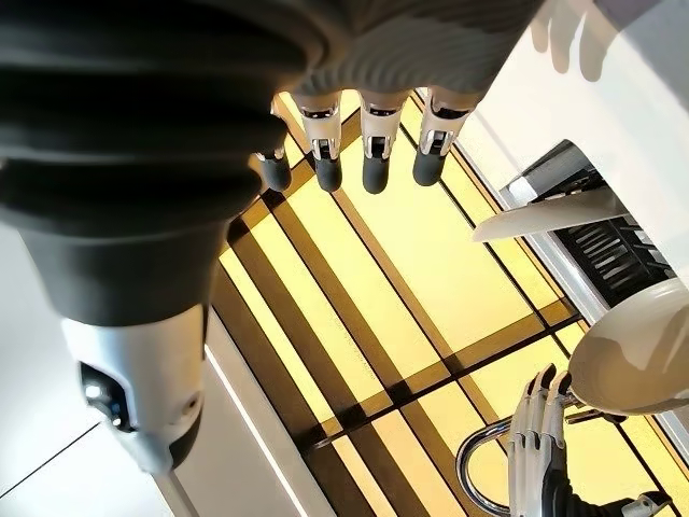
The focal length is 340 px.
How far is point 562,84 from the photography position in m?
0.171

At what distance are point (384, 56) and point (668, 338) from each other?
417mm

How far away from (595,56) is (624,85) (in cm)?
1.6

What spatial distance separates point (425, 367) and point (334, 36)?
0.759 meters

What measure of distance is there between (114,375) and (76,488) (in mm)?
892

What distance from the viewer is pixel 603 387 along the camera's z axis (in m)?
0.344

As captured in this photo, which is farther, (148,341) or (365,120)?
(365,120)

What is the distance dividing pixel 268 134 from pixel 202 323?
0.039 m

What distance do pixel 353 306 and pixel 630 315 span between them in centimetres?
50.7

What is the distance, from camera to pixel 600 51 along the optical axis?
0.131 m

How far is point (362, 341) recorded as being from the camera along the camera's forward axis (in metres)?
0.814

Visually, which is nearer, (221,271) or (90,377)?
(90,377)

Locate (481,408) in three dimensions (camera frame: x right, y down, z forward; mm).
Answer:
(316, 273, 713)

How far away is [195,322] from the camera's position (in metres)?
0.066

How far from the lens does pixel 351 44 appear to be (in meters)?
0.069

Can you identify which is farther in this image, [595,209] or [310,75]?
[595,209]

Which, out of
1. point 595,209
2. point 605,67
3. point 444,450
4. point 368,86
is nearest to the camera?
point 368,86

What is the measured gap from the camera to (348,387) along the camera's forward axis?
0.873 m

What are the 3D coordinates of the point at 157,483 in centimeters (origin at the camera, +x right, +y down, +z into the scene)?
(-29.0, 35.0, 58.5)

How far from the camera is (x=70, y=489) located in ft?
2.310

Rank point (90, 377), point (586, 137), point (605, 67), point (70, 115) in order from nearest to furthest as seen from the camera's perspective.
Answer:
point (70, 115)
point (90, 377)
point (605, 67)
point (586, 137)

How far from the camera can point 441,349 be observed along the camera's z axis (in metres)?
0.716

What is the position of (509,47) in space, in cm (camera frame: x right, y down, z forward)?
(4.3, -5.4, 8.2)
